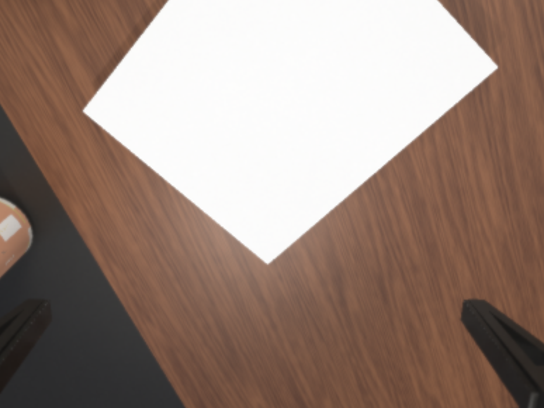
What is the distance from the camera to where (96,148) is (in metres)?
0.34

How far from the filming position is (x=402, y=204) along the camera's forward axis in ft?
1.09

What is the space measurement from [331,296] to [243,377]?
112mm

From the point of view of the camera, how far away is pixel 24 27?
30.1 centimetres

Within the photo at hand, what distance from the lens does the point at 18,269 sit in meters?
0.39

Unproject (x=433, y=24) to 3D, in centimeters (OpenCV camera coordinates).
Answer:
(8.5, -9.5, 25.6)

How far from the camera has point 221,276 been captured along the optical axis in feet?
1.23

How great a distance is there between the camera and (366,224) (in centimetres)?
34.1

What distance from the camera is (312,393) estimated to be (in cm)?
42.1

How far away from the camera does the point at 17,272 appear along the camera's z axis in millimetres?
395

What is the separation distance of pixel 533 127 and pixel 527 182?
0.04 meters

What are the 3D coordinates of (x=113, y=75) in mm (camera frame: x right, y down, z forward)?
(-93, -75, 287)
